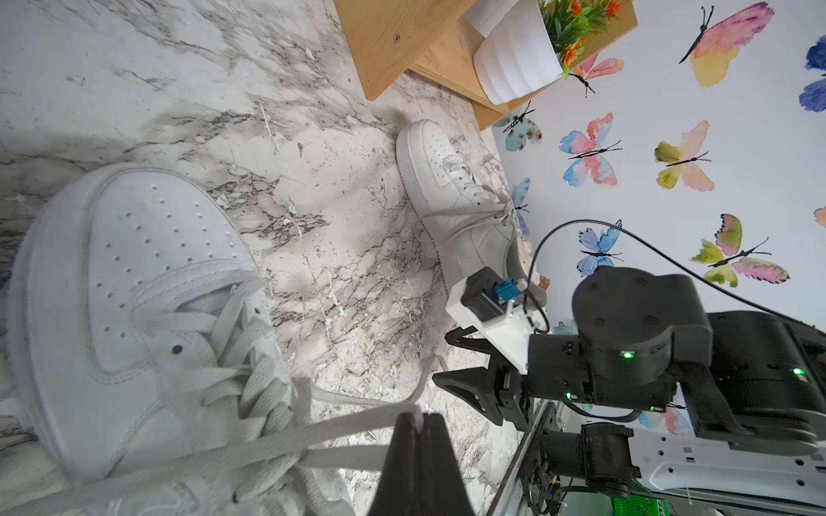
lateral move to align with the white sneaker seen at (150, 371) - Left 11.6 centimetres.
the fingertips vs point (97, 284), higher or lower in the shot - Lower.
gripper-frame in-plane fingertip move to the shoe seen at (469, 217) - Right 6.7 centimetres / down 2.9 centimetres.
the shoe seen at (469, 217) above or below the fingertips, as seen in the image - Above.
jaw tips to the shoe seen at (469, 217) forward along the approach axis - 28.8 centimetres.
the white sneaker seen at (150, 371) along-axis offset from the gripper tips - 3.0 centimetres.
